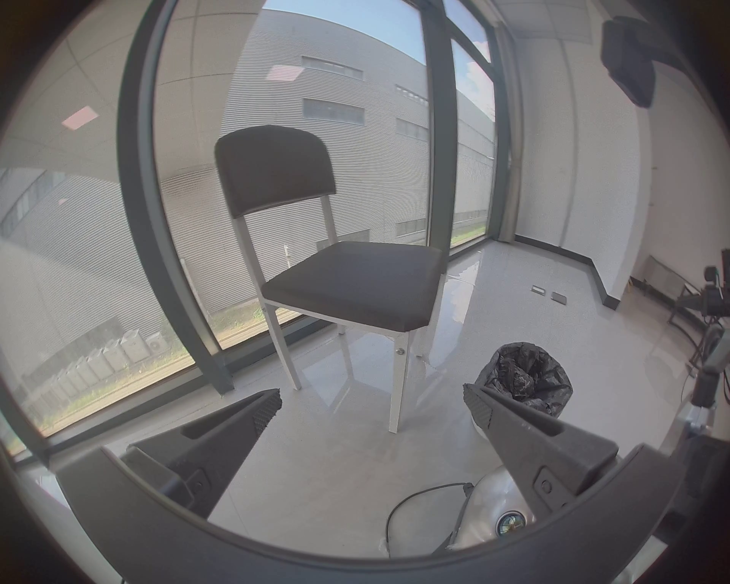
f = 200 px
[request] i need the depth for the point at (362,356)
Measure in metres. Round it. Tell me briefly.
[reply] Measured from the camera, the point at (362,356) is 0.78 metres away.
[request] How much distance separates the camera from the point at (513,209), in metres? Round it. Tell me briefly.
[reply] The point at (513,209) lies at roughly 1.93 metres from the camera.
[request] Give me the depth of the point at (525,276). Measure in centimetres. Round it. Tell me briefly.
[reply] The point at (525,276) lies at roughly 136 centimetres from the camera.
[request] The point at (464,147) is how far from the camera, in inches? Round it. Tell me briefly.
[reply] The point at (464,147) lies at roughly 53 inches from the camera.
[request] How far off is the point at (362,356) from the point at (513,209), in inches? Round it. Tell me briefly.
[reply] Taking depth into account, the point at (513,209) and the point at (362,356) are 98 inches apart.
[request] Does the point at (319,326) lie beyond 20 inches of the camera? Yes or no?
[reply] Yes
